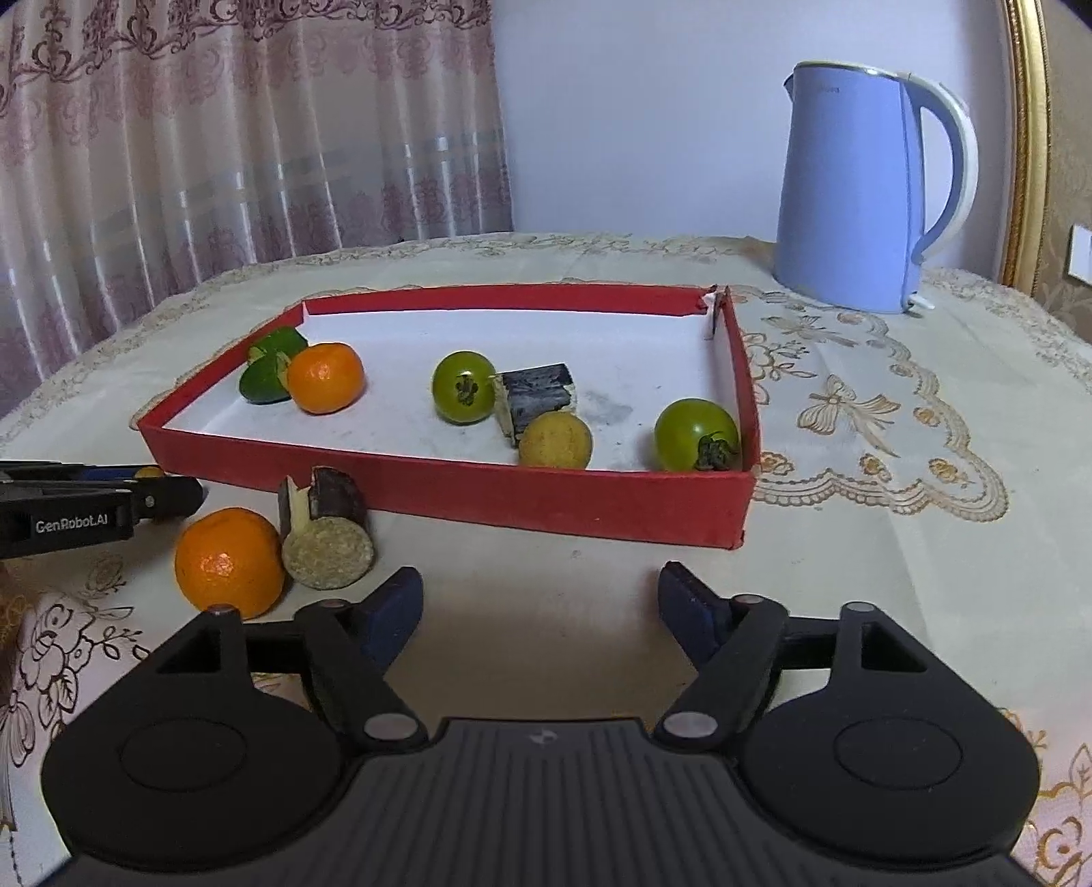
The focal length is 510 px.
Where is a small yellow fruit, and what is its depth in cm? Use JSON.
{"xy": [555, 441], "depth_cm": 19.7}
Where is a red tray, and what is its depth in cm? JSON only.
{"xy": [437, 482], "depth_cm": 18.1}
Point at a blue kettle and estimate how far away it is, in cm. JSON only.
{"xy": [867, 185], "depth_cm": 32.4}
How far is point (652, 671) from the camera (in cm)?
13.8
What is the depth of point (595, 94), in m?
0.988
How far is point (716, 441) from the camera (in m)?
0.186
